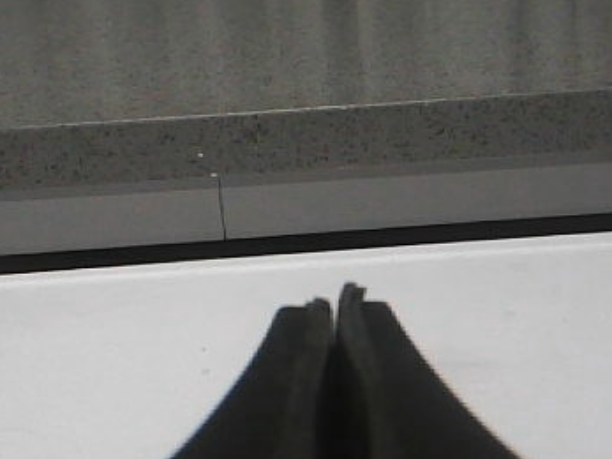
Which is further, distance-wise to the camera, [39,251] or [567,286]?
[39,251]

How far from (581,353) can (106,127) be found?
0.957 ft

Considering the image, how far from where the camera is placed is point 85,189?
0.534 meters

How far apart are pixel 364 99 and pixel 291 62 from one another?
100mm

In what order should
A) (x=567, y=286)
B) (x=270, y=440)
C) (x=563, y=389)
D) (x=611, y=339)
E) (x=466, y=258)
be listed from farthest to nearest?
(x=466, y=258) > (x=567, y=286) > (x=611, y=339) > (x=563, y=389) > (x=270, y=440)

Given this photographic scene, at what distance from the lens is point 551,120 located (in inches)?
19.89

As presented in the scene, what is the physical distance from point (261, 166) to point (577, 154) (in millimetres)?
192

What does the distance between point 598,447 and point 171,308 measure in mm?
245

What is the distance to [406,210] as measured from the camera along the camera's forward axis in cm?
54.7

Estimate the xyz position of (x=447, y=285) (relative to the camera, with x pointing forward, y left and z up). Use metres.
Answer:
(0.504, -0.082, -0.032)

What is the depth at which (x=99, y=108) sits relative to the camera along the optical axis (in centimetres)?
53.2

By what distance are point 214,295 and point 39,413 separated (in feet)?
0.400

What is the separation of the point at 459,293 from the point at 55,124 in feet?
0.837

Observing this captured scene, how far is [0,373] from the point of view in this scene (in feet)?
1.524

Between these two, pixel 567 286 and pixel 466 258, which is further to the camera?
pixel 466 258

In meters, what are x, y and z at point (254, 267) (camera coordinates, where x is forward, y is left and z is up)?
(0.541, 0.032, -0.023)

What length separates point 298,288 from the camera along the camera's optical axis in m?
0.514

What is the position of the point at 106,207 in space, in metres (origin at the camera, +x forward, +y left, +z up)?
(0.544, 0.124, 0.014)

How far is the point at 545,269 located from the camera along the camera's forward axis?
510mm

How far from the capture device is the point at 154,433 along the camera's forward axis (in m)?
0.412

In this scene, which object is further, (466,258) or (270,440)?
(466,258)

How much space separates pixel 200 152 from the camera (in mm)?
518

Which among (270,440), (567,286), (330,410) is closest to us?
(270,440)
